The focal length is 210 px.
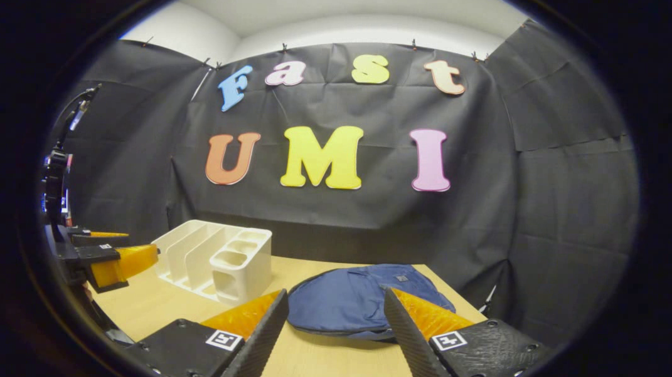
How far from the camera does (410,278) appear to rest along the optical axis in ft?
1.431

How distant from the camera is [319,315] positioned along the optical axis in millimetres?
301

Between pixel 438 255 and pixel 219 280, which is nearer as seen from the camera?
pixel 219 280

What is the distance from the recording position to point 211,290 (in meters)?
0.411

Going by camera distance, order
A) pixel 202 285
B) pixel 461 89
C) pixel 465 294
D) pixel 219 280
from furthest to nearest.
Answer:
pixel 461 89 > pixel 465 294 > pixel 202 285 > pixel 219 280

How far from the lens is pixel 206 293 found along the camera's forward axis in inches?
15.58

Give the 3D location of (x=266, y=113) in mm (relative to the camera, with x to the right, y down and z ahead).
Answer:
(-347, -455, 963)

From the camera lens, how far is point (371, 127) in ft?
2.874

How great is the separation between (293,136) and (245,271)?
2.352ft

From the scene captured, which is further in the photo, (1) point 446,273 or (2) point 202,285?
(1) point 446,273

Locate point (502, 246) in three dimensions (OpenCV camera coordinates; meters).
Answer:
(0.766, 0.260, 0.679)

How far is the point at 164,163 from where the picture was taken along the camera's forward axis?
93.9 centimetres

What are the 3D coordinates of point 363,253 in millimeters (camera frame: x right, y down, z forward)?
(120, 312, 832)

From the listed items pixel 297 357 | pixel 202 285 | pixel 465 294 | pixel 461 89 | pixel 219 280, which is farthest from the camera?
pixel 461 89

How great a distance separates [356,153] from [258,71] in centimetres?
89.1

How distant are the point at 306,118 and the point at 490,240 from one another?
1.051 m

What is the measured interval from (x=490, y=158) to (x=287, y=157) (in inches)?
36.48

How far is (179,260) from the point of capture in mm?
427

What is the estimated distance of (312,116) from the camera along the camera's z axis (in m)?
0.916

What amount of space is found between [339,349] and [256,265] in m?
0.304

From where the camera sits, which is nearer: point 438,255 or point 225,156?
point 438,255

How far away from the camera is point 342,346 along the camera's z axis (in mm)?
284

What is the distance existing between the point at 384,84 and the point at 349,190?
2.150 feet
